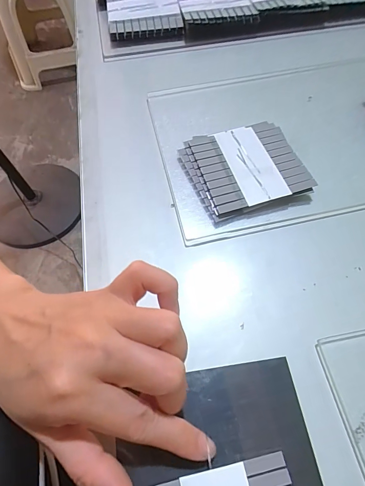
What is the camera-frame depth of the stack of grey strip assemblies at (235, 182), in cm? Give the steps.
Edges: (191, 184), (293, 151)
Physical span across the view: about 8.7 cm
Apparent span = sqrt((293 - 191)^2 + (184 - 151)^2) = 107 px
Focal length: about 330 px
Distance from the camera = focal length * physical span / apparent span = 330 * 8.7 / 107 = 26.8 cm
